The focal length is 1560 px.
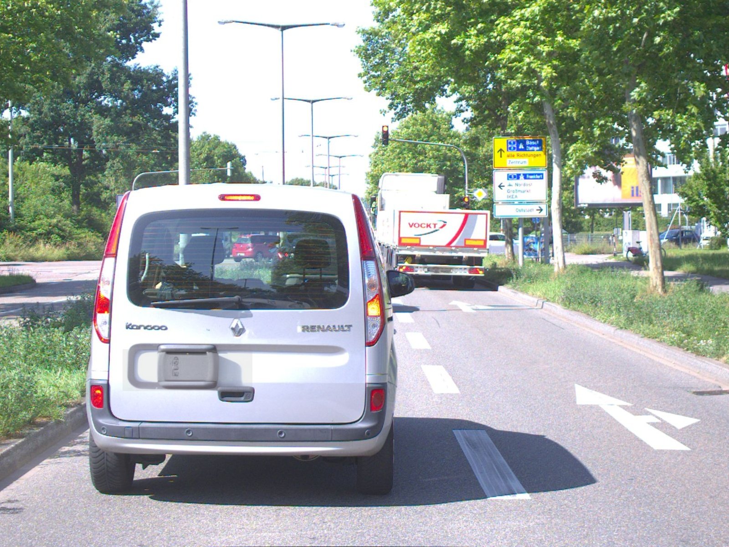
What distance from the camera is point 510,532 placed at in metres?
8.06

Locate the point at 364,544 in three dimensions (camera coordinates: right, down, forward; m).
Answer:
(0.00, 1.32, 7.65)

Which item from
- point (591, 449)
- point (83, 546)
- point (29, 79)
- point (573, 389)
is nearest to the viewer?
point (83, 546)

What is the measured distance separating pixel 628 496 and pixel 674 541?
1289mm

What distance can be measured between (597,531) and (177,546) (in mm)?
2118

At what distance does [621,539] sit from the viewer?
783 cm

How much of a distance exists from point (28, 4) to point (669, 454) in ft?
125

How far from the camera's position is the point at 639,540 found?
7858 millimetres

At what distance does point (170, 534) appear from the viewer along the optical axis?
25.7ft

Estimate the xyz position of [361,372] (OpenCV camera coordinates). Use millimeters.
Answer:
(-18, 510, 8084)

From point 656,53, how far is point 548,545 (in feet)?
73.5

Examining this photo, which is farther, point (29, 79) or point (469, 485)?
point (29, 79)

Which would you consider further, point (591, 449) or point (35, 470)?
point (591, 449)

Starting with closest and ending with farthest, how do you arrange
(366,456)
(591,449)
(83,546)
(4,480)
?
(83,546) → (366,456) → (4,480) → (591,449)

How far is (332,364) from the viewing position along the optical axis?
8.06 meters

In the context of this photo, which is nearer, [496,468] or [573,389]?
[496,468]

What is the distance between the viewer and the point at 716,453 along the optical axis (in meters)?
11.1

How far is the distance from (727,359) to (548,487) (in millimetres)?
8653

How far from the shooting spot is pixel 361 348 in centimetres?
808

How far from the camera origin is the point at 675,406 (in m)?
14.1

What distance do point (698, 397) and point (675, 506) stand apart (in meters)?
6.08

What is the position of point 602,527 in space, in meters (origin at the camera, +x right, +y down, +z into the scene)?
(1.23, 1.31, 8.13)

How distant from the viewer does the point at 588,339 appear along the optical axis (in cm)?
2292
